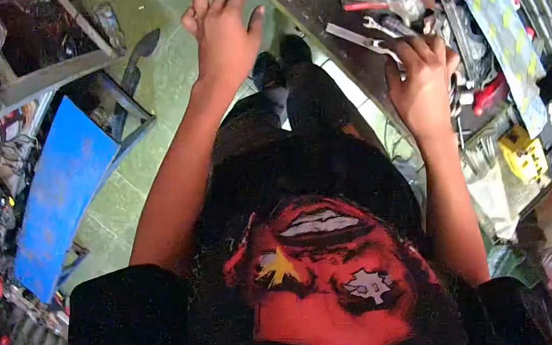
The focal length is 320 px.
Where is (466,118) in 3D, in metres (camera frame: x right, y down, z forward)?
(0.382, -0.108, 0.546)

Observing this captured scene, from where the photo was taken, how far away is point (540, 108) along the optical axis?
449 millimetres

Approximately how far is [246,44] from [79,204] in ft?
3.15

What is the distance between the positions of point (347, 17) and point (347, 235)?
0.49 m

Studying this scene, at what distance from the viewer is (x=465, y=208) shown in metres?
0.35

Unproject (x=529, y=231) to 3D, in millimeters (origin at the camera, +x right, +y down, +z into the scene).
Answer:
(1193, 311, 1135)

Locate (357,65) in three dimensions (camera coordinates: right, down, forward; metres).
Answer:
(0.133, -0.179, 0.490)

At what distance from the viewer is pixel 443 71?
0.33 meters

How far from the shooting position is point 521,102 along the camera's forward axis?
43.8 centimetres

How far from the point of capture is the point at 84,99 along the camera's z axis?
1246 mm

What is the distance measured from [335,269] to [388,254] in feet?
0.18

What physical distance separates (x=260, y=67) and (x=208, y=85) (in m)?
0.93

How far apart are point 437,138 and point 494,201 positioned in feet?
1.28

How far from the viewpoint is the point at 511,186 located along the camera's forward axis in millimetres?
638

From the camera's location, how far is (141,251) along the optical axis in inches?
13.12

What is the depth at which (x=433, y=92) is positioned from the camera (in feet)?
1.09

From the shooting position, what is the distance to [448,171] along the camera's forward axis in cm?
35.0
